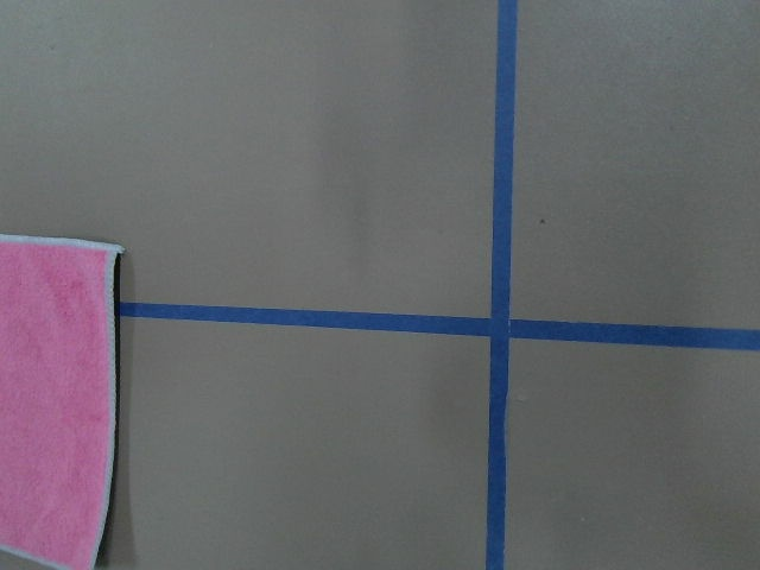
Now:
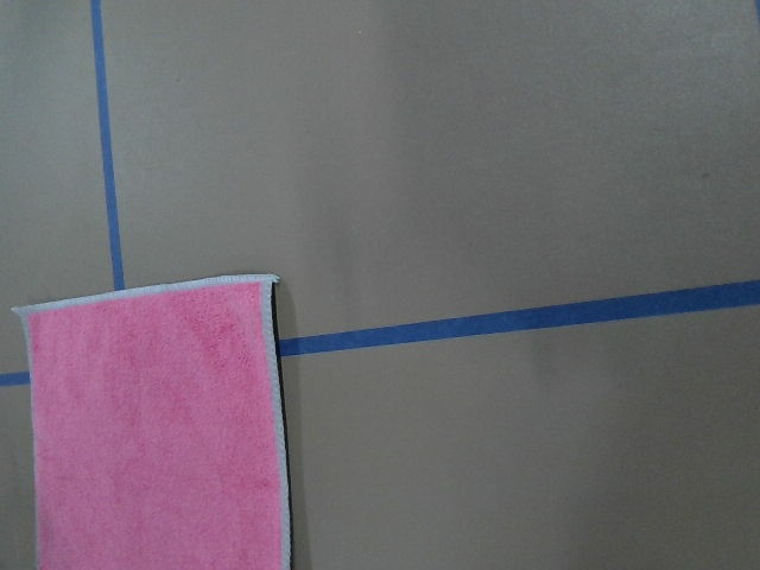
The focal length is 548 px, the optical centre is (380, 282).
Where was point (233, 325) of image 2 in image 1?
[82, 283]
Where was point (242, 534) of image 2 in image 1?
[76, 456]
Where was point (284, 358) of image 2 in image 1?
[123, 317]
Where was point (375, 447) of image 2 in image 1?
[186, 400]
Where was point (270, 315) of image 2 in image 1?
[112, 280]
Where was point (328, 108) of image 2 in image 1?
[178, 108]
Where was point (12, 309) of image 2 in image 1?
out of view
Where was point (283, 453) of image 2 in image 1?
[113, 395]
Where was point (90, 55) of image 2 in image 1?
out of view
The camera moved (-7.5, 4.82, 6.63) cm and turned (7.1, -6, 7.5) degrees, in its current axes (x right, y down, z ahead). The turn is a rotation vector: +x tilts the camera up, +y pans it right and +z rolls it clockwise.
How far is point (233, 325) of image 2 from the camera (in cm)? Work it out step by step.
In image 1: (82, 283)
Lens distortion: small
Without the rotation = (82, 283) rotated by (-7.1, 6, -7.5) degrees = (156, 383)
Parallax in x = 156 - 233 = -77 px
Pixels from centre = 156 - 380 = -224 px
Depth = (focal length · move right - pixels from centre · move ahead) / parallax = (548 · (-7.5) - (-224) · 6.63) / (-77) = (-4110 - (-1485.12)) / (-77) = -2624.88 / (-77) = 34.1 cm
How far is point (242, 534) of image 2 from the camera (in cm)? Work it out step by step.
In image 1: (76, 456)
Lens distortion: small
Without the rotation = (76, 456) rotated by (-7.1, 6, -7.5) degrees = (163, 559)
Parallax in x = 163 - 242 = -79 px
Pixels from centre = 163 - 380 = -217 px
Depth = (focal length · move right - pixels from centre · move ahead) / parallax = (548 · (-7.5) - (-217) · 6.63) / (-79) = (-4110 - (-1438.71)) / (-79) = -2671.29 / (-79) = 33.8 cm
